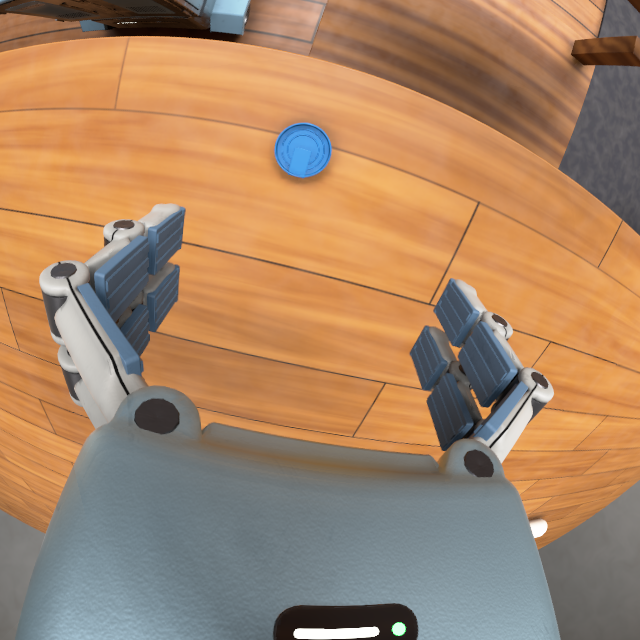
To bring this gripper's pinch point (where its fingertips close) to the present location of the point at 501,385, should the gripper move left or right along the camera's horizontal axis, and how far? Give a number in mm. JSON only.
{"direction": "right", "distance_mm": 65}

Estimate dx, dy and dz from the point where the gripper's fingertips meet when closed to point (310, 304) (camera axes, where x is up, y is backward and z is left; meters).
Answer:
(0.001, -0.190, 0.005)

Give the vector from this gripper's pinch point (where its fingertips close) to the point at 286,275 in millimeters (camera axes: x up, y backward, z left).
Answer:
(28, -171, 28)

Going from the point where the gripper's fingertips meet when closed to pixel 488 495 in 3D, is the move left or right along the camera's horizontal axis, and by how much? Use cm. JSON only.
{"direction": "right", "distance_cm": 3.6}

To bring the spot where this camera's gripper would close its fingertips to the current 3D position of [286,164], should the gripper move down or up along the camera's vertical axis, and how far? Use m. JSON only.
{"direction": "up", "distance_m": 0.112}

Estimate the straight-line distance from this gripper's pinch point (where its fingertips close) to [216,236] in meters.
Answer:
0.18

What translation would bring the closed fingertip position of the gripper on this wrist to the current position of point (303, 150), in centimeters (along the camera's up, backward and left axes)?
(12.0, -9.3, 0.9)

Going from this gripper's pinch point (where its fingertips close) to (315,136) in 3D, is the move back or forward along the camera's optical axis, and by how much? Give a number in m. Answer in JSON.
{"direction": "forward", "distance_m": 0.089}

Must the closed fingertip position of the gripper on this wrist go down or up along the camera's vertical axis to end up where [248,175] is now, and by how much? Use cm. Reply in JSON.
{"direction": "up", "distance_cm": 10.9}

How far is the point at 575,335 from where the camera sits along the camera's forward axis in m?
0.37

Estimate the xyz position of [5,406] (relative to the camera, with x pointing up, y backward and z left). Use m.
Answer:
(-0.187, -0.473, 0.679)

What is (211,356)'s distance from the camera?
0.38 metres

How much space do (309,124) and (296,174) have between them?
43mm

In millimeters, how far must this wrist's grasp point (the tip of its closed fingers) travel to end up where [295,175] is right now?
146

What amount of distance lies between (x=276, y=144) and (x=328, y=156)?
4.3cm

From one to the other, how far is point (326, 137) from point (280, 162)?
1.67 inches

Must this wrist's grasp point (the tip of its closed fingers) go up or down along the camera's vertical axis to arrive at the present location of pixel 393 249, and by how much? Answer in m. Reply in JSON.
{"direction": "up", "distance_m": 0.052}

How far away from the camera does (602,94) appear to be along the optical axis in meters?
0.71

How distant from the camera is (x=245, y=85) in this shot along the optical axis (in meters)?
0.22

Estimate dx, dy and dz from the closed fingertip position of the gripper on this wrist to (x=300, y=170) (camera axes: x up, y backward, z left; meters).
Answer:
(0.106, -0.103, 0.011)
